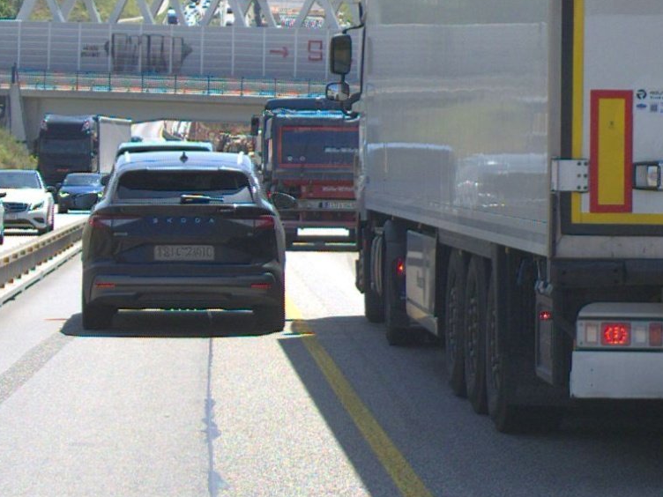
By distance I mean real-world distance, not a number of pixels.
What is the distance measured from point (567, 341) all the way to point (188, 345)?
8417mm

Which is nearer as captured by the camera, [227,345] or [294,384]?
[294,384]

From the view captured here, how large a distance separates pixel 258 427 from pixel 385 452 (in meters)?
1.51

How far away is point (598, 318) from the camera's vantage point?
13784mm

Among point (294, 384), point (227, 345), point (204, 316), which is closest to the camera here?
point (294, 384)

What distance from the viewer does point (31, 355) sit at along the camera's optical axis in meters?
22.9

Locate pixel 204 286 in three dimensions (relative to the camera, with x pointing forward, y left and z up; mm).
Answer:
(25769, 1080, -322)

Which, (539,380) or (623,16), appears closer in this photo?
(623,16)

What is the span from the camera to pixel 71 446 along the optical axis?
15817 millimetres

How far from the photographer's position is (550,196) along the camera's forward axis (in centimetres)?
1514

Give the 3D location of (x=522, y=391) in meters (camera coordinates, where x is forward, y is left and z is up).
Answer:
(16.99, -1.07, -0.80)

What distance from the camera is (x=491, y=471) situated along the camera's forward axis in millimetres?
14851

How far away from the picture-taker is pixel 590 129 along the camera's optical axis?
1352cm

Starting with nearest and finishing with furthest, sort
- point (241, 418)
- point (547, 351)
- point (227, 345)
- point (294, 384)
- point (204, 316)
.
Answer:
point (547, 351), point (241, 418), point (294, 384), point (227, 345), point (204, 316)

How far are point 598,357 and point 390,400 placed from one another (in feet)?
17.7

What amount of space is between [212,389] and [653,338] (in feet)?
22.1

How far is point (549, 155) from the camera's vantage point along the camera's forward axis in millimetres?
15161

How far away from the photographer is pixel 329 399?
62.9ft

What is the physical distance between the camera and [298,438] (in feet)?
54.1

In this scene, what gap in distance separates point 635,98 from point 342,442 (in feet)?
11.3

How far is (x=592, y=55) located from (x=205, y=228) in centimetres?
1254

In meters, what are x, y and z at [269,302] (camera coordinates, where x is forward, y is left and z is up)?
(26.05, 0.54, -0.46)

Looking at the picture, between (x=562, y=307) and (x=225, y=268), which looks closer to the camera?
(x=562, y=307)
